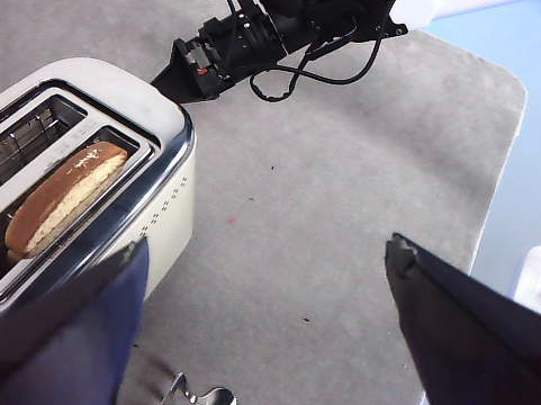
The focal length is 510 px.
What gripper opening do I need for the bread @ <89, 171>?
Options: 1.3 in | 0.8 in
1.3 in
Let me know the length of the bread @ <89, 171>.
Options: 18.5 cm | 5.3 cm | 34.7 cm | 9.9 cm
9.9 cm
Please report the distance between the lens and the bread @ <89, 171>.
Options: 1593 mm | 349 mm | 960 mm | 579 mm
349 mm
